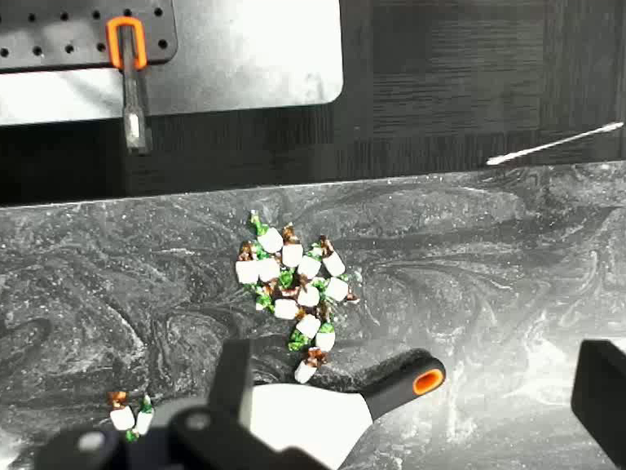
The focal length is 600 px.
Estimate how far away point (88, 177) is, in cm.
145.4
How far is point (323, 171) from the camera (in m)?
1.589
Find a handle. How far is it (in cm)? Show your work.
Pixel: (420, 376)
Edges: (367, 403), (443, 365)
Size in the image = √((443 - 367)² + (403 - 365)²) = 85 px
True size ≈ 9.4 cm
Distance = focal length · true size / size in the image = 600 · 9.4 / 85 = 66.4 cm
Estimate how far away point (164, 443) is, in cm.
11.4
